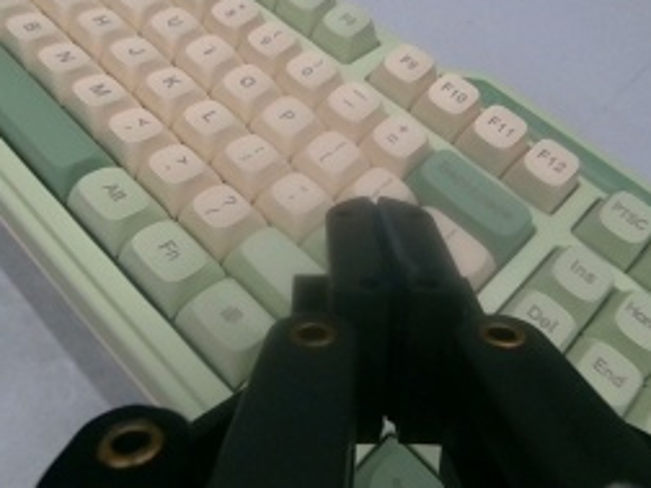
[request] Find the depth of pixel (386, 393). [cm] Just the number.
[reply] 8.4
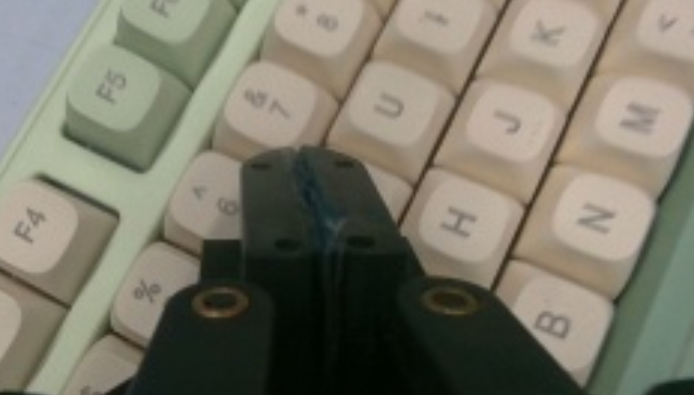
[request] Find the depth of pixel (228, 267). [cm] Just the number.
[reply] 9.1
